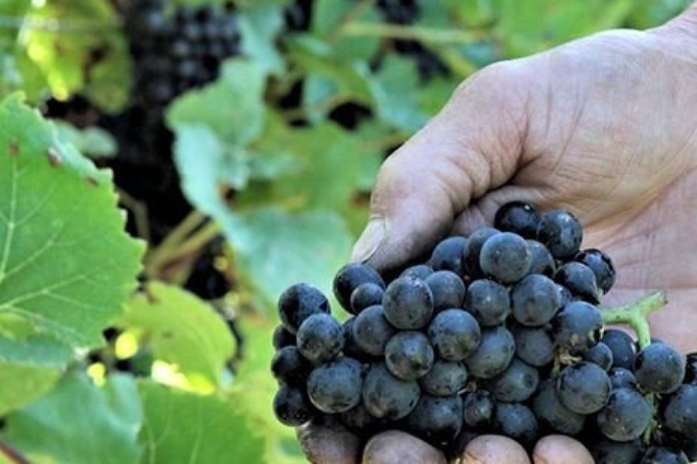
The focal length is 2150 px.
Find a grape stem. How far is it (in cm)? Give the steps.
Location: (636, 314)
Opposite edges: (607, 324), (667, 300)
Size in the image = sqrt((667 - 607)^2 + (324 - 300)^2) = 65 px
Real size ≈ 1.8 cm
Depth = focal length * real size / size in the image = 2150 * 1.8 / 65 = 59.5 cm
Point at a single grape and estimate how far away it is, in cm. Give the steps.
Location: (389, 393)
Opposite edges: (365, 378), (413, 409)
Size in the image = sqrt((413 - 365)^2 + (409 - 378)^2) = 57 px
Real size ≈ 1.5 cm
Depth = focal length * real size / size in the image = 2150 * 1.5 / 57 = 56.6 cm
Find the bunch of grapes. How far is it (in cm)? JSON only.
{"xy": [497, 356], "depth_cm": 56.6}
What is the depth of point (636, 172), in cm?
71.3
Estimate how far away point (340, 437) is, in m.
0.576
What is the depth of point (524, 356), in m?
0.575
